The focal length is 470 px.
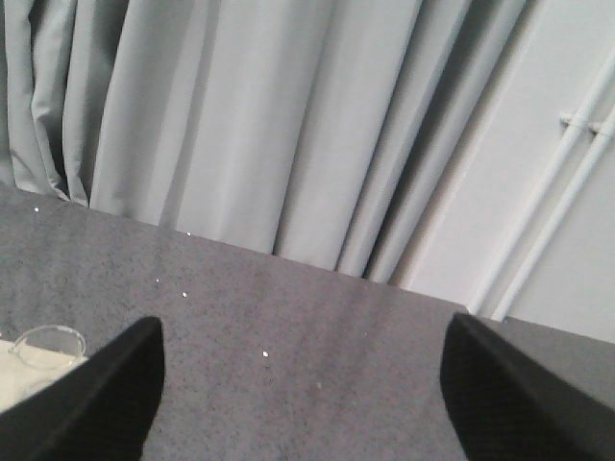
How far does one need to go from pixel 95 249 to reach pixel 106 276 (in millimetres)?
63

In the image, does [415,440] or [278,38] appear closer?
[415,440]

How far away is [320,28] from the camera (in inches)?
25.31

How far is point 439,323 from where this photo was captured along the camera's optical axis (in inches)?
29.05

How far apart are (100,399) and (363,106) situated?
644 millimetres

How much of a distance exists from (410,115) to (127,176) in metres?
0.437

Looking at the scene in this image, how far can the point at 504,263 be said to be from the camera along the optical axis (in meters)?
0.769

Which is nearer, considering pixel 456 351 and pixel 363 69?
pixel 456 351

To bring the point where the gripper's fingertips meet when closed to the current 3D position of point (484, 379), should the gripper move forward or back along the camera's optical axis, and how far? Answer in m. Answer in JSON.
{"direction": "back", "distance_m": 0.023}

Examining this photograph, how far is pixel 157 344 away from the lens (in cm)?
10.5

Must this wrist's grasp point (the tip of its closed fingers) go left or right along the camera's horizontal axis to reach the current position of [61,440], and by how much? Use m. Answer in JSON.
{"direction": "left", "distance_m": 0.036}

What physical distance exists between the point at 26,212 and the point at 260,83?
375 millimetres

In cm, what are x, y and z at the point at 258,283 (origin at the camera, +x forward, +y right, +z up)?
(68.4, -7.6, -9.3)

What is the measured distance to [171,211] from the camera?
2.513 ft

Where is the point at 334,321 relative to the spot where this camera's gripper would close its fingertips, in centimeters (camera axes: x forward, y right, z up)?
(54.1, 3.3, -11.0)

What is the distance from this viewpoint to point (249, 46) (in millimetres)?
649

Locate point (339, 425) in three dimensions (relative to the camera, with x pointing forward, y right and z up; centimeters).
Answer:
(49.2, 3.0, -21.4)

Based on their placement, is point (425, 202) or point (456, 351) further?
point (425, 202)

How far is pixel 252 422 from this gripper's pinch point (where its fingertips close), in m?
0.386

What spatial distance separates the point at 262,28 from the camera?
0.631 m

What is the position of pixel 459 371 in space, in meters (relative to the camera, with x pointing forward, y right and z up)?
(0.106, 0.033, -0.034)

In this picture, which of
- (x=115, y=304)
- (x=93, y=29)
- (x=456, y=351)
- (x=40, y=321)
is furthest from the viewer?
(x=93, y=29)

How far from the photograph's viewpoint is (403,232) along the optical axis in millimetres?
774

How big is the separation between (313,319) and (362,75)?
1.144 feet

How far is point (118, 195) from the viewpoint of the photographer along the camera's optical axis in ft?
2.399

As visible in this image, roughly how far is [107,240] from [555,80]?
0.666m

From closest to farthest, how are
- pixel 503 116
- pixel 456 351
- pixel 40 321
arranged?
1. pixel 456 351
2. pixel 40 321
3. pixel 503 116
